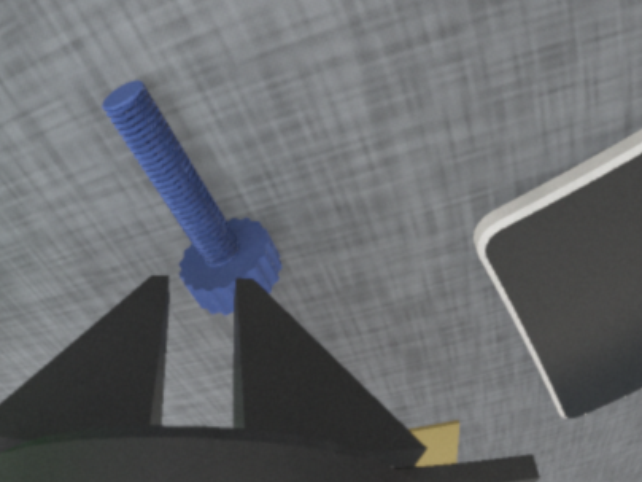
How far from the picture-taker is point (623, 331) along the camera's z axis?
22.0cm

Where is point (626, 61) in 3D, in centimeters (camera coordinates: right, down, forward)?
(9.1, -4.9, 14.5)

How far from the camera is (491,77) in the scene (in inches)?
5.76

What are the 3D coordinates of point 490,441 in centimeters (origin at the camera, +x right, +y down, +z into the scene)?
(9.7, 10.9, 29.5)

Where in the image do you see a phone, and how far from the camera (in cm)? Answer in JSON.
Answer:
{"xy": [601, 271], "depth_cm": 19.2}

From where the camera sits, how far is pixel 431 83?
147 mm

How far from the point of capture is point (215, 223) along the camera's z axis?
0.15 meters

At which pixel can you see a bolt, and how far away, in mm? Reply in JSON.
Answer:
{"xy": [193, 206], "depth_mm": 144}

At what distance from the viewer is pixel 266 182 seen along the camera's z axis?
165mm

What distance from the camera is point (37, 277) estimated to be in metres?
0.19

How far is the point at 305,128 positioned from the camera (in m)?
0.15

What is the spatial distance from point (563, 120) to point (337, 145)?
0.225ft

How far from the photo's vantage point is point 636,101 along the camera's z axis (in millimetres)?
154

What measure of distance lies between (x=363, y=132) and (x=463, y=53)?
35mm
